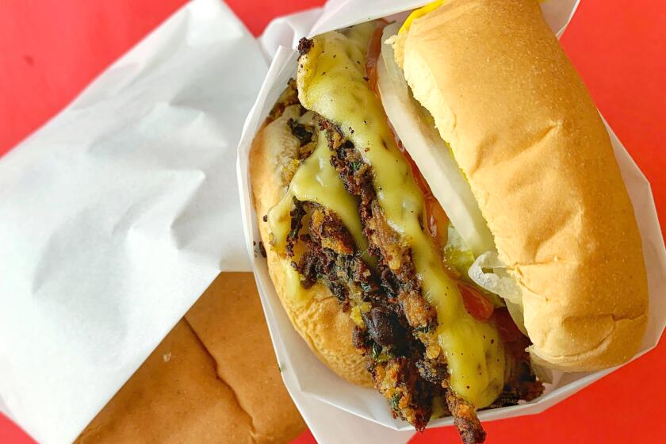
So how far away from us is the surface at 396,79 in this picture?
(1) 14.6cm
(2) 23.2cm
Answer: 2
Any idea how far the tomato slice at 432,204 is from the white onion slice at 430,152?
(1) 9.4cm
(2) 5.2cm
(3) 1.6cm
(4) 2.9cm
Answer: 3
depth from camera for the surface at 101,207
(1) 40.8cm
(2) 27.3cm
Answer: 2
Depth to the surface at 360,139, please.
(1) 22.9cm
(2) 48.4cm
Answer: 1
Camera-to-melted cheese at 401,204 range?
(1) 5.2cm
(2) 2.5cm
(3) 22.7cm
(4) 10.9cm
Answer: 3
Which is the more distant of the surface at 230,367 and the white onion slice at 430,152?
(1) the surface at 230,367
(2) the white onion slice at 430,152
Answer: 1
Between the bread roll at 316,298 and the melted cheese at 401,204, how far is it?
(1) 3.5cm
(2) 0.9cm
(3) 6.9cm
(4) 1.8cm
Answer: 1
